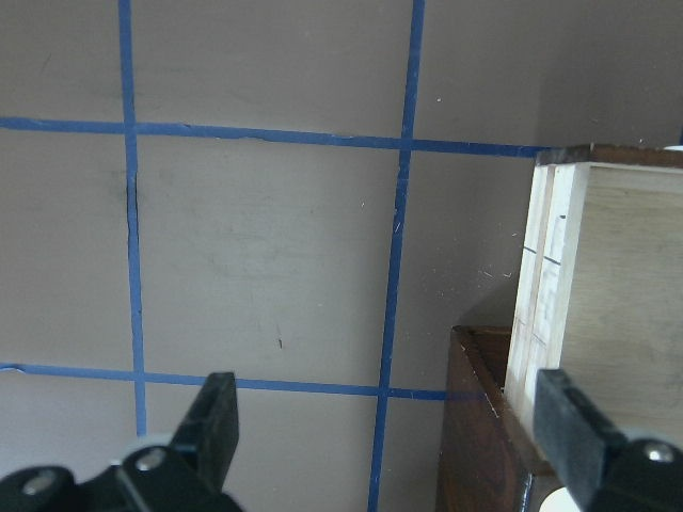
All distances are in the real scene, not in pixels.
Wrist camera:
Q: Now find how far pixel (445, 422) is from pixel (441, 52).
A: 33.3cm.
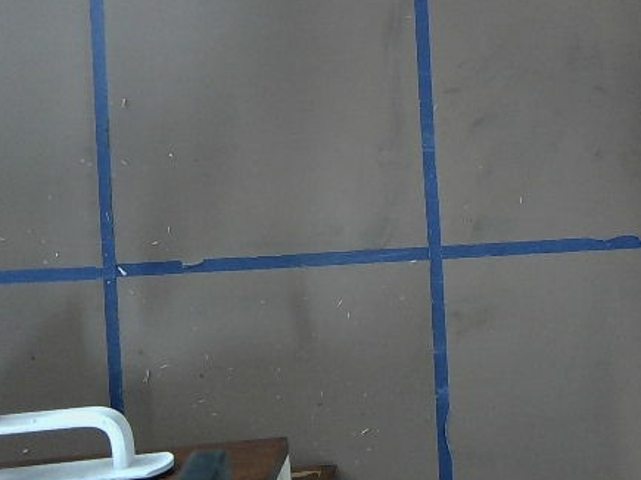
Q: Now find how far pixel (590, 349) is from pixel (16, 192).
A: 44.4cm.
